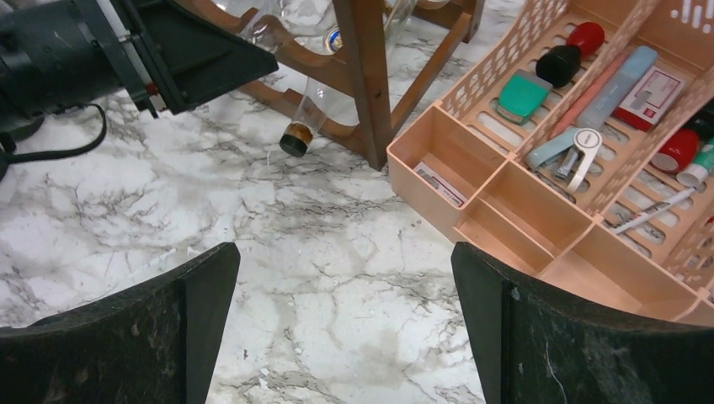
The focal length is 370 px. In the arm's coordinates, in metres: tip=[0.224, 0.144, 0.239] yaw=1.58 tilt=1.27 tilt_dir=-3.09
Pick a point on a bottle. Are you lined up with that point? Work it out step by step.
Bottle: at (326, 104)
Spot straight below the gripper: (384, 311)
Offset right in the picture ~ -0.051 m
Offset up in the picture ~ 0.201 m
Picture right, in the arm's axes = (cos(yaw), sin(yaw)) = (cos(1.58), sin(1.58)) = (-0.009, 1.000)
Picture up, in the arm's axes = (-sin(yaw), cos(yaw)) = (-1.000, -0.009)
Move = offset right * picture right + offset up * picture up = -0.051 * (-0.009, 1.000) + 0.201 * (-1.000, -0.009) = (-0.201, -0.053) m
Goal = tip + move = (0.224, 0.144) + (-0.201, -0.053) = (0.023, 0.091) m
Distance to move = sqrt((-0.201)**2 + (-0.053)**2) = 0.208 m
Lined up (within 0.02 m)? 0.208 >= 0.02, so no
